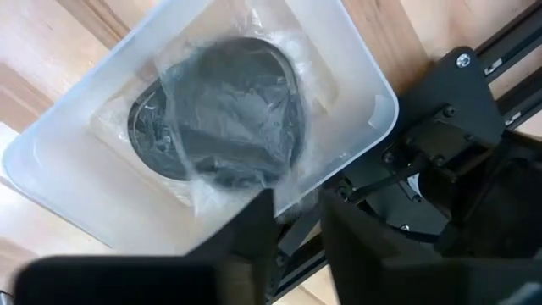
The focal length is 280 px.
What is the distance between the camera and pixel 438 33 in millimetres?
209

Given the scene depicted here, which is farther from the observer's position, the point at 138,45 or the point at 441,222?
the point at 441,222

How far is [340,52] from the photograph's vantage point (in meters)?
0.205

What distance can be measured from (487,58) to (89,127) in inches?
11.84

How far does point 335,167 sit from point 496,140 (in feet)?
0.521

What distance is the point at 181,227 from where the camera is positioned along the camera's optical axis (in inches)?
9.70

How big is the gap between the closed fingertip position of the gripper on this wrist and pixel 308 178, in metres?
0.063

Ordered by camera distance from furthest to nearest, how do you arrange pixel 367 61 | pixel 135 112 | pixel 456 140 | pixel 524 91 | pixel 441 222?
pixel 441 222 → pixel 524 91 → pixel 135 112 → pixel 456 140 → pixel 367 61

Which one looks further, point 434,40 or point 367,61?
point 434,40

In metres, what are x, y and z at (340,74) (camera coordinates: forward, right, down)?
(0.211, 0.052, -0.062)

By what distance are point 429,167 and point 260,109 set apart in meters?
0.113

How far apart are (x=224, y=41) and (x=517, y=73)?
0.755 feet

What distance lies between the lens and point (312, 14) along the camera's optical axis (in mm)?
191

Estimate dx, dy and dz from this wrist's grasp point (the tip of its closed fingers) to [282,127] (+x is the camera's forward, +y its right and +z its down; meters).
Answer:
(0.050, -0.005, -0.035)

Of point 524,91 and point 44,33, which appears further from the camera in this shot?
point 524,91

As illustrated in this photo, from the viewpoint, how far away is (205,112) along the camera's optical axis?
16.0 centimetres

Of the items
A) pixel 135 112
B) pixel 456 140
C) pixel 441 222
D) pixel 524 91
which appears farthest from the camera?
pixel 441 222

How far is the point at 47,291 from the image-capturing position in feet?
0.123

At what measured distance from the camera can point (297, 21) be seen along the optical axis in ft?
0.628

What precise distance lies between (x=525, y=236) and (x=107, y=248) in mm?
286

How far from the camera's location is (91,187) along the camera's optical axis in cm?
21.9

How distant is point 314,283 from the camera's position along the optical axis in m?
0.298

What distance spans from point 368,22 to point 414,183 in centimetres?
12.2

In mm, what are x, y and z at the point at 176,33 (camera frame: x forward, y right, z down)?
(183, -64, -81)

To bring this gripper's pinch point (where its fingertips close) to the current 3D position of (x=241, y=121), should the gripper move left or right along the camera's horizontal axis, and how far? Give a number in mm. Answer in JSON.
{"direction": "left", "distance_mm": 28}

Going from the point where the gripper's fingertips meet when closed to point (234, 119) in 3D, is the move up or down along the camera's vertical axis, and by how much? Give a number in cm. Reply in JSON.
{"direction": "up", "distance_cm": 3.9}

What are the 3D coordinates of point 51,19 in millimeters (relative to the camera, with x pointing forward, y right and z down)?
(170, -137, -84)
